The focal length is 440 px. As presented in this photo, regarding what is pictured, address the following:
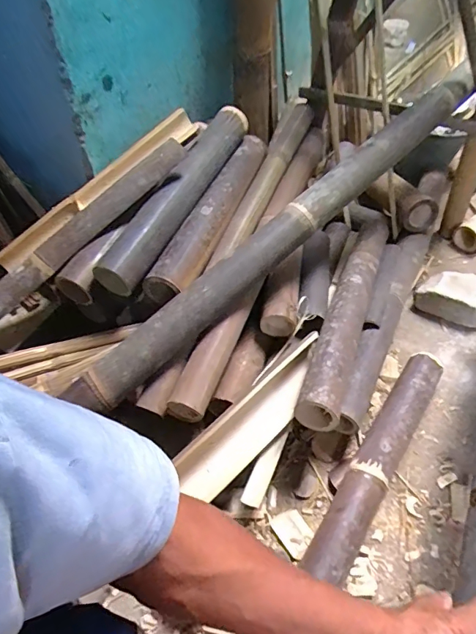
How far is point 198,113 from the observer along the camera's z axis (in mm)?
1163

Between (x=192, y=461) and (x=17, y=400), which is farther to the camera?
(x=192, y=461)

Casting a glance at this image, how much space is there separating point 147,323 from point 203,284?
0.357 feet

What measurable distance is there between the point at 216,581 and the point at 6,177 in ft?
3.03

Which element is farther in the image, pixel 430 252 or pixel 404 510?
pixel 430 252

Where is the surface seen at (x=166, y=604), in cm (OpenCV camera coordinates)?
(-5.9, 23.7, 36.0)

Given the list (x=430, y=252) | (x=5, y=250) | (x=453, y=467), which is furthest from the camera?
(x=430, y=252)

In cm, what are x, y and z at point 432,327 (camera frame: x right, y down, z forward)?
(43.1, 2.4, 96.9)

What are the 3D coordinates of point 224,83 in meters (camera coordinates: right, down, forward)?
(-0.039, -0.676, 1.263)

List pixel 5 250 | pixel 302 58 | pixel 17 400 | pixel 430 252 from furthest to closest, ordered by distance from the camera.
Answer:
pixel 302 58
pixel 430 252
pixel 5 250
pixel 17 400

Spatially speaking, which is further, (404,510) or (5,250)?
(5,250)

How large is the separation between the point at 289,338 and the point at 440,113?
525 millimetres

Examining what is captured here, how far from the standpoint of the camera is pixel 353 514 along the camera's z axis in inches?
24.85

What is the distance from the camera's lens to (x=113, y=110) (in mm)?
886

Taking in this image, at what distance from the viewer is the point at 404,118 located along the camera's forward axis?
2.764 feet

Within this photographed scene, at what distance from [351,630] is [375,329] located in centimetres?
54.1

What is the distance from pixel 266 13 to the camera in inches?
43.19

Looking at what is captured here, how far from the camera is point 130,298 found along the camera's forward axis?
79.6 centimetres

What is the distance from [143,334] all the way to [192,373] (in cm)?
9.7

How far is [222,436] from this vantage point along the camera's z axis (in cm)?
70.4

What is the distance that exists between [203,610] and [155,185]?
0.67m

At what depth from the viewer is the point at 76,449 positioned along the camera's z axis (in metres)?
0.22

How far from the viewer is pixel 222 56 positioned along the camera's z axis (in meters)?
1.19
